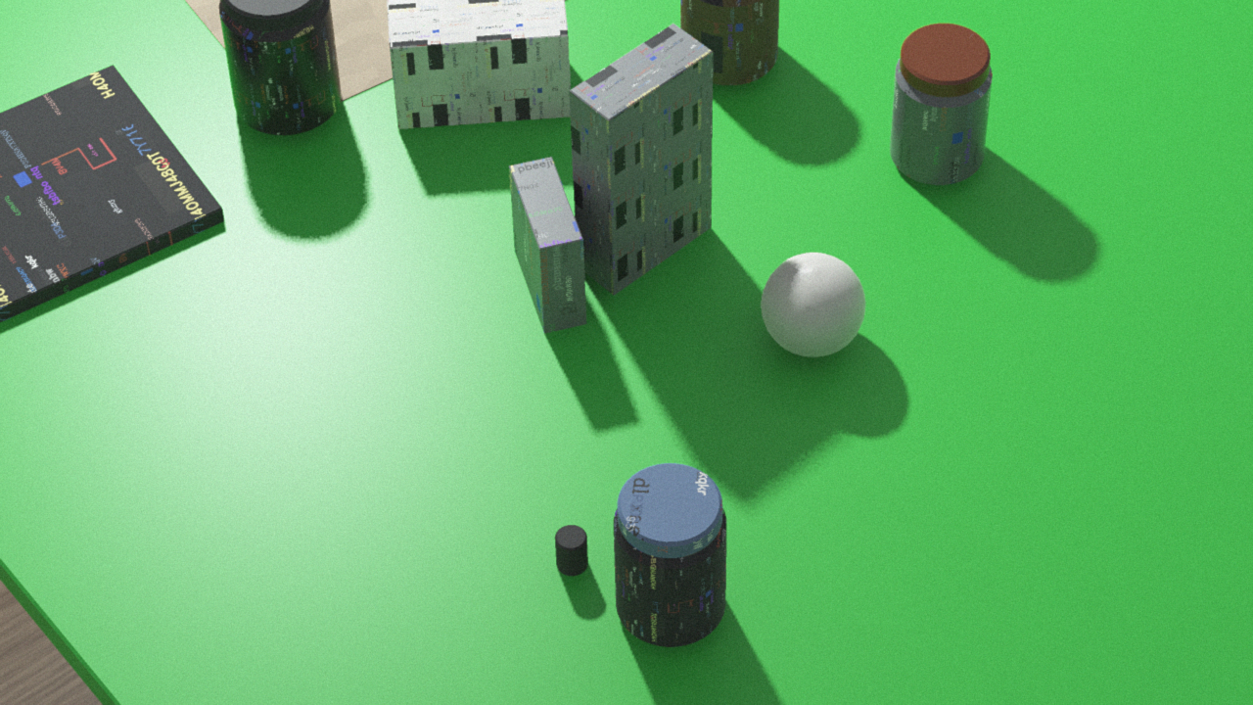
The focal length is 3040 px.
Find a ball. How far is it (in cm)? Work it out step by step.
Location: (813, 305)
Edges: (766, 281), (858, 327)
Apparent size = √((858 - 766)² + (327 - 281)²) = 103 px
True size ≈ 6.5 cm
Depth = focal length · true size / apparent size = 3040 · 6.5 / 103 = 191.8 cm
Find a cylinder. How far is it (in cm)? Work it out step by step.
Location: (571, 550)
Edges: (571, 525), (571, 575)
Apparent size = 575 - 525 = 50 px
True size ≈ 3.1 cm
Depth = focal length · true size / apparent size = 3040 · 3.1 / 50 = 188.5 cm
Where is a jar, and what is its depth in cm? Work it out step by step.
Location: (670, 555)
Edges: (614, 555), (725, 555)
Apparent size = 725 - 614 = 111 px
True size ≈ 6.5 cm
Depth = focal length · true size / apparent size = 3040 · 6.5 / 111 = 178.0 cm
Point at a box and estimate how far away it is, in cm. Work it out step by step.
Location: (548, 245)
Edges: (529, 161), (567, 327)
Apparent size = √((567 - 529)² + (327 - 161)²) = 170 px
True size ≈ 11.0 cm
Depth = focal length · true size / apparent size = 3040 · 11.0 / 170 = 196.7 cm
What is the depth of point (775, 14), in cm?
208.9
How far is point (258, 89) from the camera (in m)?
2.06
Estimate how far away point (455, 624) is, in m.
1.83
